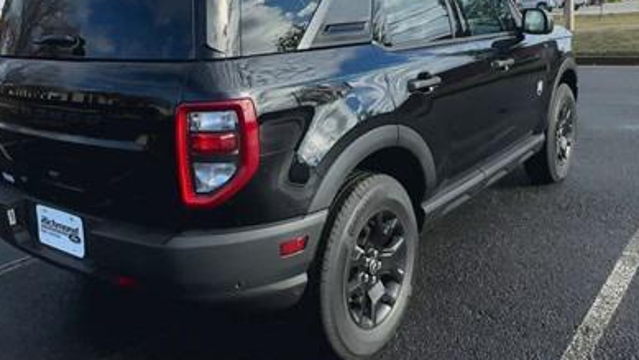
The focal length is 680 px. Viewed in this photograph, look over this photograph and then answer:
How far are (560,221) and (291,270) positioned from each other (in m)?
2.77

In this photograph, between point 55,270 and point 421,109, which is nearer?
point 421,109

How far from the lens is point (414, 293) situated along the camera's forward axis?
366 cm

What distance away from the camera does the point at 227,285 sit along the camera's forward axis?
8.03 feet

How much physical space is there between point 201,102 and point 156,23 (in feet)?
1.46

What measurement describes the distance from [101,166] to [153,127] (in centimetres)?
36

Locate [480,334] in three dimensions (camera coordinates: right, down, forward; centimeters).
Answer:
(74, 71, 321)

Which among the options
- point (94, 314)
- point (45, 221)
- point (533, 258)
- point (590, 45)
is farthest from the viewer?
point (590, 45)

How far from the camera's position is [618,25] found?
964 inches

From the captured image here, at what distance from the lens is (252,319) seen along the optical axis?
3.39m

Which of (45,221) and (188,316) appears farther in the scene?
(188,316)

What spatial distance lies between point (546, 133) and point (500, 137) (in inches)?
41.6

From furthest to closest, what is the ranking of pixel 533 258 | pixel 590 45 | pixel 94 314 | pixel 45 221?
pixel 590 45, pixel 533 258, pixel 94 314, pixel 45 221

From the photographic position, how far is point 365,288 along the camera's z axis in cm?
303

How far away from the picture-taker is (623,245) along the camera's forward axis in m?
4.25

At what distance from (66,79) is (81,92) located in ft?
0.46

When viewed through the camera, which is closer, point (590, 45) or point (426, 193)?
point (426, 193)

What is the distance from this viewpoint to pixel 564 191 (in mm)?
5418

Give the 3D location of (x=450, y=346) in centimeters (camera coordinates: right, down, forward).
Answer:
(58, 74, 311)

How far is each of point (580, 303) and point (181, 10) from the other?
2430 millimetres

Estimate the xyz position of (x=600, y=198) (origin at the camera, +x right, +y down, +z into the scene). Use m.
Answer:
(2.10, 0.13, 5.22)

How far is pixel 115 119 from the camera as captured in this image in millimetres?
2478

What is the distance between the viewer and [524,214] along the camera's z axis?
4.87 m
